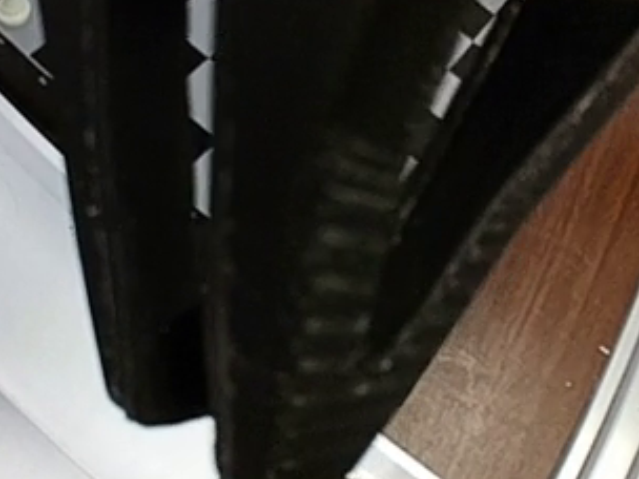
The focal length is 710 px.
- Which is closer: the spot at pixel (526, 375), the spot at pixel (188, 248)?
= spot at pixel (188, 248)
- What's the 3D distance the spot at pixel (24, 381) to the spot at pixel (522, 387)? [centimeters] Digits only.
= 23.6
- the depth at the spot at pixel (398, 332)? [centimeters] Digits only.
= 6.2
- Given the spot at pixel (146, 206) and the spot at pixel (522, 387), return the one farther from the camera.
= spot at pixel (522, 387)
- camera distance: the spot at pixel (526, 179) less than the spot at pixel (24, 381)? Write 1 for yes and 0 for no.
= 1
